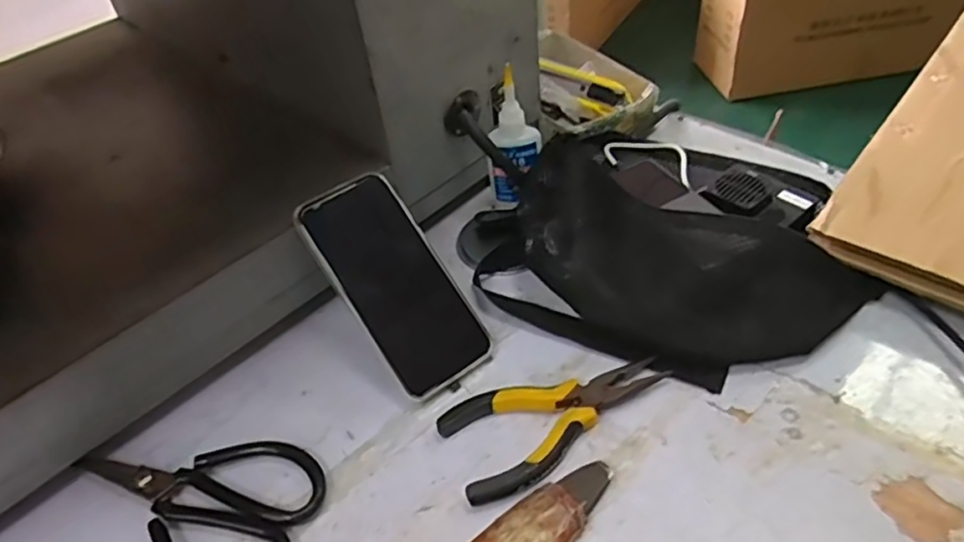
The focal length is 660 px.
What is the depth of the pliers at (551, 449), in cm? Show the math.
Opposite edges: (437, 432), (670, 372)
Actual size parallel to the image plane ≈ 15.7 cm
Apparent size = √((670 − 437)² + (432 − 372)²) = 241 px
Depth = focal length × actual size / apparent size = 660 × 15.7 / 241 = 43.0 cm
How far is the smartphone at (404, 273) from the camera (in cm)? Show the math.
Opposite edges: (329, 190), (457, 381)
Actual size parallel to the image plane ≈ 16.6 cm
Apparent size = √((457 − 329)² + (381 − 190)²) = 230 px
Depth = focal length × actual size / apparent size = 660 × 16.6 / 230 = 47.6 cm
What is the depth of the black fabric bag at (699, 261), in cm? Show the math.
Opposite edges: (492, 220), (810, 352)
Actual size parallel to the image plane ≈ 25.4 cm
Apparent size = √((810 − 492)² + (352 − 220)²) = 344 px
Depth = focal length × actual size / apparent size = 660 × 25.4 / 344 = 48.7 cm
